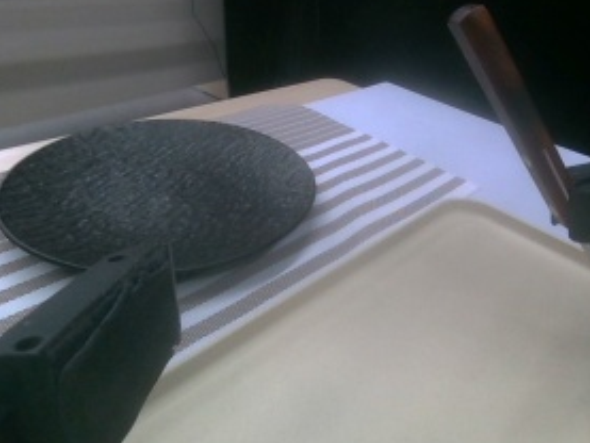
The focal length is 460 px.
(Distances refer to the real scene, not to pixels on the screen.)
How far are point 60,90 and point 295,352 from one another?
143.4 cm

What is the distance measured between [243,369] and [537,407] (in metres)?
0.148

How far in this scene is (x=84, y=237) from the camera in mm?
293

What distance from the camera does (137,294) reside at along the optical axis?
7.9cm

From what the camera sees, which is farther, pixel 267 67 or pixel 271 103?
pixel 267 67

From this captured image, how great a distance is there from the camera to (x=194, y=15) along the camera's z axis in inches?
62.28

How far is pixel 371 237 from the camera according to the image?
0.330 metres

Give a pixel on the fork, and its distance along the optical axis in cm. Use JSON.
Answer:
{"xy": [512, 105], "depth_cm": 15.4}

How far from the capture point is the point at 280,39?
1.488 m

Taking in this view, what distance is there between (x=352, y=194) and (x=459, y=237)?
0.093m

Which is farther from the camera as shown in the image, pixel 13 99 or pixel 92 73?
pixel 92 73

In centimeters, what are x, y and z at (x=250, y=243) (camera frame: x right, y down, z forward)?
(-2.6, 1.4, 28.7)

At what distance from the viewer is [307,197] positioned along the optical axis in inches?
13.01

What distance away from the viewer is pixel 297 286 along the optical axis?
0.285 metres

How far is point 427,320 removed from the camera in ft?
0.860

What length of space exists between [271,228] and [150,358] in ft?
0.723

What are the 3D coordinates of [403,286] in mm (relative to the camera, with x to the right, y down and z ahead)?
(69, 41, 285)

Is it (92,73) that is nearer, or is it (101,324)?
(101,324)
